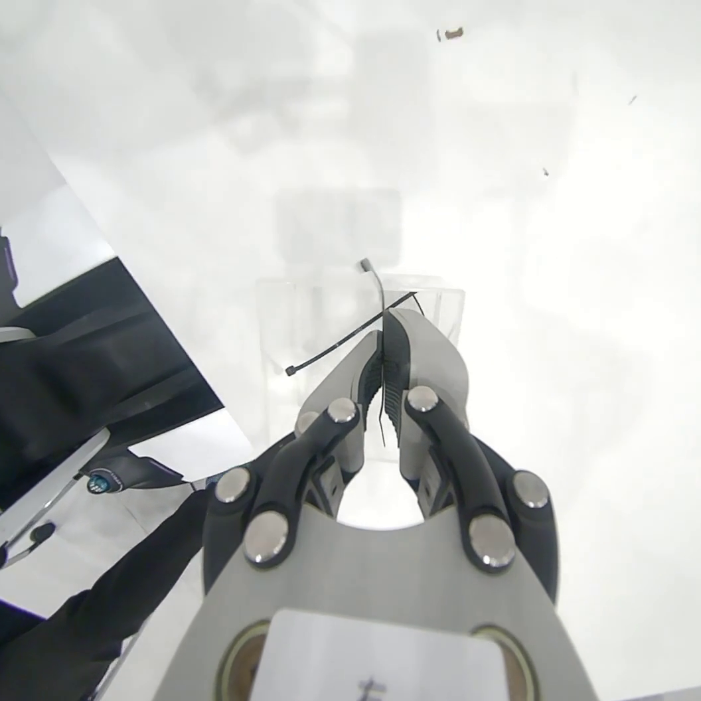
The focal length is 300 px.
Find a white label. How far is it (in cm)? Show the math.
Position in the image: (316, 656)
Opposite edges: (262, 655), (501, 655)
Apparent span = 501 − 262 = 239 px
Real span ≈ 3.6 cm
Distance from the camera = focal length × real span / apparent span = 300 × 3.6 / 239 = 4.5 cm
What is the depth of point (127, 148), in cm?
15.2
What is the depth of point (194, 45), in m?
0.14
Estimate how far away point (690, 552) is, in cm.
21.1
